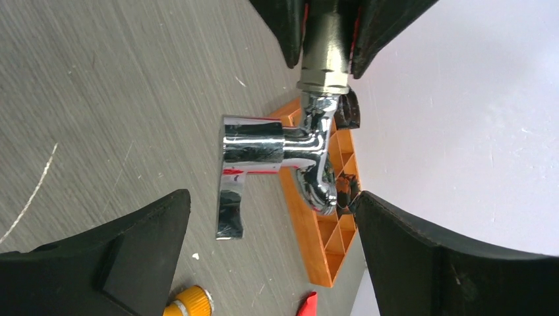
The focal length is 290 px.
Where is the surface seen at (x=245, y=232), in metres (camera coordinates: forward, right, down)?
(0.407, -0.043, 0.102)

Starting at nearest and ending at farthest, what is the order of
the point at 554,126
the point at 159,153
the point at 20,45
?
the point at 20,45
the point at 159,153
the point at 554,126

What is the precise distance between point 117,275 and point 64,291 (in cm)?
2.1

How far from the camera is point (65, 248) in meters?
0.073

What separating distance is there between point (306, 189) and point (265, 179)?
307mm

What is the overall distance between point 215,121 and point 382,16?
290 mm

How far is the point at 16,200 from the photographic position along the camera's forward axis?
197 millimetres

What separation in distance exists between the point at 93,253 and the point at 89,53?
0.760ft

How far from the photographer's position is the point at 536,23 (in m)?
0.485

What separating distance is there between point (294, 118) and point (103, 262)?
38.9 centimetres

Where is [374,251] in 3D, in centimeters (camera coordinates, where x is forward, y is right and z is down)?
(12.2, 4.2, 3.8)

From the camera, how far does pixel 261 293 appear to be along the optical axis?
1.421ft

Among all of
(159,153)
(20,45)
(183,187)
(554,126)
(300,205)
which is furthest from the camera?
(554,126)

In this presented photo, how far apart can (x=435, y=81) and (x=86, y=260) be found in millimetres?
678

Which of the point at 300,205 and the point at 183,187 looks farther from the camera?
the point at 300,205

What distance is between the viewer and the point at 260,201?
0.441 meters

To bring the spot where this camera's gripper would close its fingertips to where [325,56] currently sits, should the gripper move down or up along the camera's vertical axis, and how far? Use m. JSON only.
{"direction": "up", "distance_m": 0.065}

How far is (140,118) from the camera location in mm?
277

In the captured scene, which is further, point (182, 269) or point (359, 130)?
point (359, 130)

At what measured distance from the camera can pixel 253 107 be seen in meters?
0.431

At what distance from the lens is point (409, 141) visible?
0.679 metres

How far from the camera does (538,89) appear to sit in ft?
1.722

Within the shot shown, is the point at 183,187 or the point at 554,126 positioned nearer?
the point at 183,187

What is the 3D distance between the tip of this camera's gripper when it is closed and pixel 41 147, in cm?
18.4

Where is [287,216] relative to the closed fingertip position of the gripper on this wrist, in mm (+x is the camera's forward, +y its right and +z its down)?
(357, 24, 80)

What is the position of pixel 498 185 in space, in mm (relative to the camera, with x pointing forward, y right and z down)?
(635, 500, 55)

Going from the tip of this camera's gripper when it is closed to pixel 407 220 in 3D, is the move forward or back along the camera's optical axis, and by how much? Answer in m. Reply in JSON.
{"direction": "back", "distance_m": 0.049}
